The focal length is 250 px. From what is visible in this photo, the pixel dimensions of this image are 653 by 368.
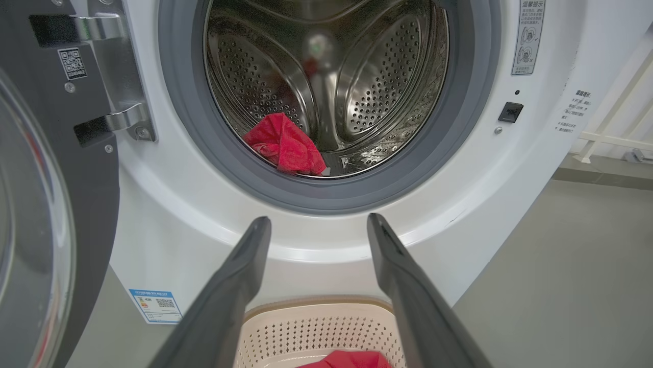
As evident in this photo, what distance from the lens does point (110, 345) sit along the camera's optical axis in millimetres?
408

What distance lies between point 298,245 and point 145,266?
8.35 inches

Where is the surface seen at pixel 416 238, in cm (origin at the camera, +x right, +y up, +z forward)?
(12.9, -8.5, 35.5)

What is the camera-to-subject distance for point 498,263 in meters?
0.685

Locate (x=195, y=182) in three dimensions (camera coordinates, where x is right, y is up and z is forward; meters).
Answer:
(-0.152, -0.004, 0.289)

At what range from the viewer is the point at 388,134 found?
62.1 cm

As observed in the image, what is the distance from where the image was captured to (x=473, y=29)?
22.6cm

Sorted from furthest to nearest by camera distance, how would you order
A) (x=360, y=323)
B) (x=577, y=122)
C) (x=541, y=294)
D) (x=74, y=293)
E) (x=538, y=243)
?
(x=538, y=243) → (x=541, y=294) → (x=360, y=323) → (x=577, y=122) → (x=74, y=293)

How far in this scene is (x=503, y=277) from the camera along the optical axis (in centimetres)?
64.9

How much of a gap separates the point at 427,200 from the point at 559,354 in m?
0.510

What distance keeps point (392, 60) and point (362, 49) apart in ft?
0.248

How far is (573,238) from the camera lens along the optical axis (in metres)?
0.828

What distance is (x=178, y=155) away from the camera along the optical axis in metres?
0.269

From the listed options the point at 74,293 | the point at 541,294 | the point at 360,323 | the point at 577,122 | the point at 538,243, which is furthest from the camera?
the point at 538,243

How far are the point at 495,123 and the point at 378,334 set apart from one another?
383mm

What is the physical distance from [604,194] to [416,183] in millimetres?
1490

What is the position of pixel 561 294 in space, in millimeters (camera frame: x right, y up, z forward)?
(618, -302, 623)

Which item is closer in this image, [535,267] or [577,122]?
[577,122]

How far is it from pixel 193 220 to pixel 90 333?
0.360m

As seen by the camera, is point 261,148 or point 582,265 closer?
point 261,148

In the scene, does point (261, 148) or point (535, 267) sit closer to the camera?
point (261, 148)

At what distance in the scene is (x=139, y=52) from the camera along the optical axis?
0.209 m

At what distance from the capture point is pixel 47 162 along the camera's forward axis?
0.155 m
